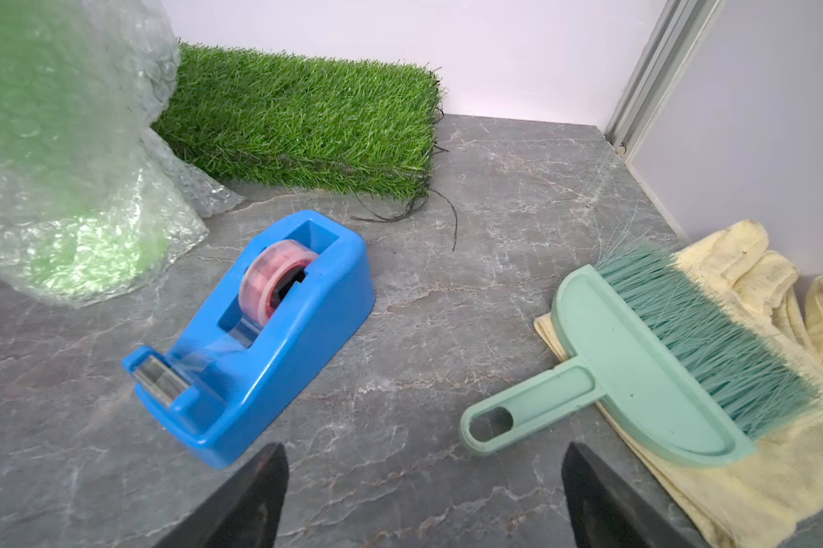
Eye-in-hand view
Along the gripper's pointing direction, the yellow cloth at (758, 475) lies ahead of the fingertips by 3.6 centimeters.
The horizontal and vertical correction to target the yellow cloth at (758, 475) is 15.6 centimeters to the right and 5.6 centimeters down.
